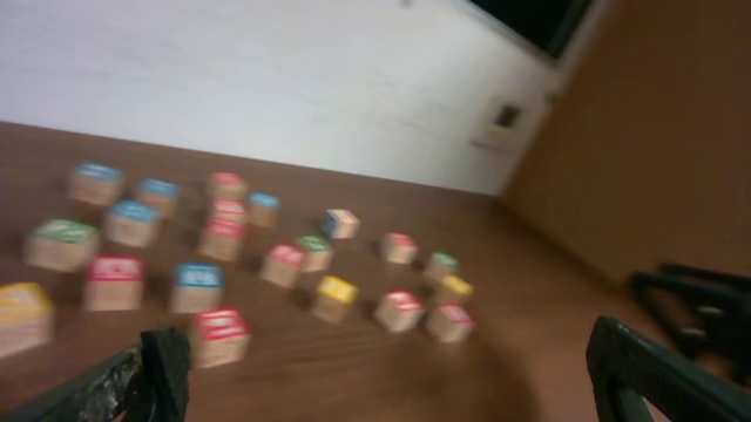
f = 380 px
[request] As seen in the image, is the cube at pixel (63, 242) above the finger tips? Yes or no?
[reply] Yes.
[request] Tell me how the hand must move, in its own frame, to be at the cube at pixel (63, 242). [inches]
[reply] Left: 9.7 in, down: 3.2 in, forward: 7.3 in.
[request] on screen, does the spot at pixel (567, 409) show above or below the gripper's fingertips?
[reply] Below.
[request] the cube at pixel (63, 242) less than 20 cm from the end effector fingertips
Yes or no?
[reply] No.
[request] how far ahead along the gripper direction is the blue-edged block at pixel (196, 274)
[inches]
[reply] Roughly 7.7 in.
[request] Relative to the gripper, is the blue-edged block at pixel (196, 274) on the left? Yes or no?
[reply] Yes.
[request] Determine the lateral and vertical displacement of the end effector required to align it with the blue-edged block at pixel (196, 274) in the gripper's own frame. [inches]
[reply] Left: 6.0 in, down: 4.7 in.
